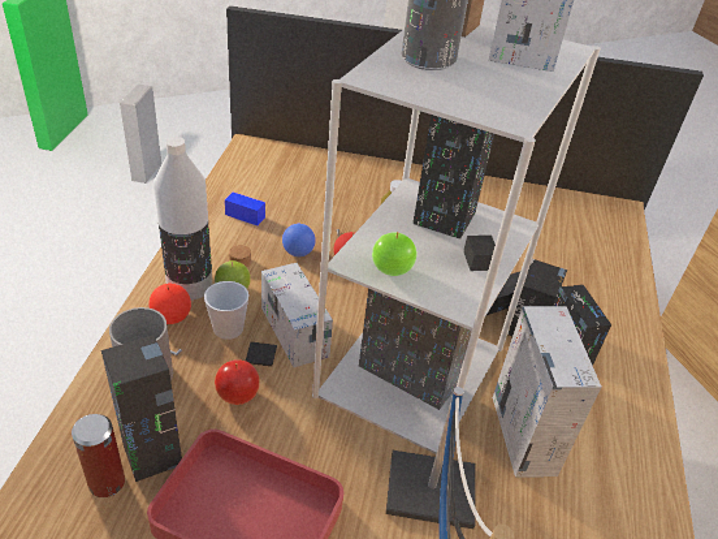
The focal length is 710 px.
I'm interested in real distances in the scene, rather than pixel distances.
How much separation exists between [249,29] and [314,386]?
0.88 meters

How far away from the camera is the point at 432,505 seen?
1.02 meters

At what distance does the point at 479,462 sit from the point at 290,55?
1.00 m

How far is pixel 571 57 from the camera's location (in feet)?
2.96

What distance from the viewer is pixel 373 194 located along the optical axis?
1.63 metres

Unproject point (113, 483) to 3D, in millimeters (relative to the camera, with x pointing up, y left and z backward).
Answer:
(-303, 347, -977)

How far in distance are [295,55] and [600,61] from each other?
0.65 m

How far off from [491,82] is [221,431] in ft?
2.03

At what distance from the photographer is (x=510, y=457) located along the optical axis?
1108 mm

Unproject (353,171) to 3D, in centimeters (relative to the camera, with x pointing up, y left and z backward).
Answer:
(23.1, 1.5, -169.5)

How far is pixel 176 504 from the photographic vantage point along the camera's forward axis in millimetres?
991

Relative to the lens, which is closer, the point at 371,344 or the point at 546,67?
the point at 546,67

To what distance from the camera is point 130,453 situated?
0.97m

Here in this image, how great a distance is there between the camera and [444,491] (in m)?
0.88

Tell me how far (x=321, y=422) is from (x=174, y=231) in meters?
0.41

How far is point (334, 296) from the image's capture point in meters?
1.36

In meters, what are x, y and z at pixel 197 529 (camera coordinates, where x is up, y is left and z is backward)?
(-0.361, 0.225, -0.966)

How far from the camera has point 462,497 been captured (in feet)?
3.39

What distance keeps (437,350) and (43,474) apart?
615 mm
